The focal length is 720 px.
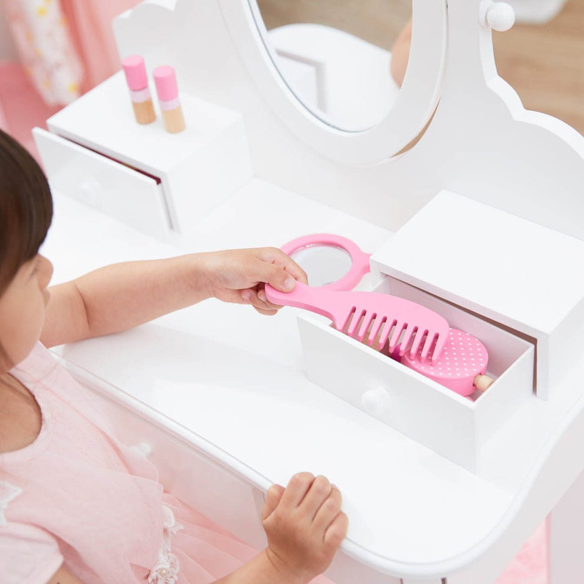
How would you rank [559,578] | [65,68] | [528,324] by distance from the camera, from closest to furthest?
1. [528,324]
2. [559,578]
3. [65,68]

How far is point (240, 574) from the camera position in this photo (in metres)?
0.64

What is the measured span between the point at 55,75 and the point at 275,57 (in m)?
0.88

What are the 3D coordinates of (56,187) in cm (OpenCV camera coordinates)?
(-34, -15, 102)

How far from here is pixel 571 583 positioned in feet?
3.16

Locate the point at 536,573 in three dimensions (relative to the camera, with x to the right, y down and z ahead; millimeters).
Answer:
(370, 428, 1085)

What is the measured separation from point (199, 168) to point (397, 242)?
0.31 metres

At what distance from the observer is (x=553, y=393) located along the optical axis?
675 millimetres

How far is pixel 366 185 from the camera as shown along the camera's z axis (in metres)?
0.85

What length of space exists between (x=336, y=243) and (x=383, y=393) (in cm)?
26

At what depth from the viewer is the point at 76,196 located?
100cm

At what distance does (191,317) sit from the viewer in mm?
821

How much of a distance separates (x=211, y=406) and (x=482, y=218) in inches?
13.4

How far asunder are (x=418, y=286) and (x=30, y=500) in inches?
15.5

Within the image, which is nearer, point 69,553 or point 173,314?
point 69,553

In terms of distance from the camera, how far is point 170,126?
93 centimetres

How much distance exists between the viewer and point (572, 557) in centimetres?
93

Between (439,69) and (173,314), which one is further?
(173,314)

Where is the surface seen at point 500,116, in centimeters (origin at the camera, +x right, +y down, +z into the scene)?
(20, -17, 69)

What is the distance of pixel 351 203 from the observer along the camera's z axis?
89 cm

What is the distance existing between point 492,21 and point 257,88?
34 centimetres

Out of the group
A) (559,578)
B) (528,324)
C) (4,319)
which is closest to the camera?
(4,319)

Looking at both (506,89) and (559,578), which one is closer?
(506,89)
